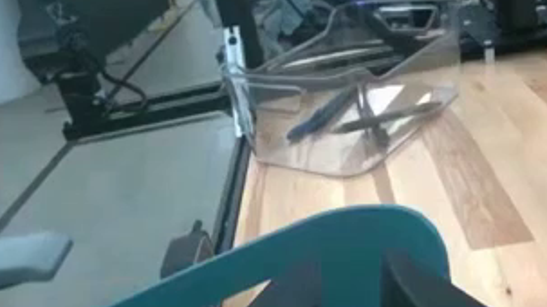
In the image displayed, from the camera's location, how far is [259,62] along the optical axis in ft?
2.591

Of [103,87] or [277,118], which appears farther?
[103,87]

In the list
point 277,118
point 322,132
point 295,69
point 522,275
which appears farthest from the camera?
point 295,69

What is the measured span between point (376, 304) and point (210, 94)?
588mm

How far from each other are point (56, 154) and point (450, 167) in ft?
10.433

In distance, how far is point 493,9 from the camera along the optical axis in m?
0.785

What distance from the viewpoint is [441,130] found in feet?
1.999

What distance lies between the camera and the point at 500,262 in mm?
403

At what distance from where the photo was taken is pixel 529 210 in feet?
1.475

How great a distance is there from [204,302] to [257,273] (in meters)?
0.028

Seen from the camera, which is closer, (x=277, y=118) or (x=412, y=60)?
(x=412, y=60)

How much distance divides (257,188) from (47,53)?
0.383 m

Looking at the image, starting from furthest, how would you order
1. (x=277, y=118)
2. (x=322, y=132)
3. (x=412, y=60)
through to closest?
(x=277, y=118) → (x=322, y=132) → (x=412, y=60)

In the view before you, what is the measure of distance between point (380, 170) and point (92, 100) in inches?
18.16

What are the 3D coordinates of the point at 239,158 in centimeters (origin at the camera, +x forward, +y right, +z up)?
(66.1, -3.8, -0.6)

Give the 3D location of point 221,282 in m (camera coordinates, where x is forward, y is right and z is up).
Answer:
(0.273, -0.024, -0.060)

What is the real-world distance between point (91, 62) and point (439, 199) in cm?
53.7

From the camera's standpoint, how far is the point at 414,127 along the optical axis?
63.2cm

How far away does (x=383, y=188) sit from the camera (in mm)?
530

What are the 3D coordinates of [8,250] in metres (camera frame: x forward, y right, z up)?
(0.843, -0.377, -0.138)

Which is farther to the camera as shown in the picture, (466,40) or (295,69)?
(295,69)

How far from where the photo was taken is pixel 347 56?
84.0 cm

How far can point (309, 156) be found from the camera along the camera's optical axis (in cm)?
61.7
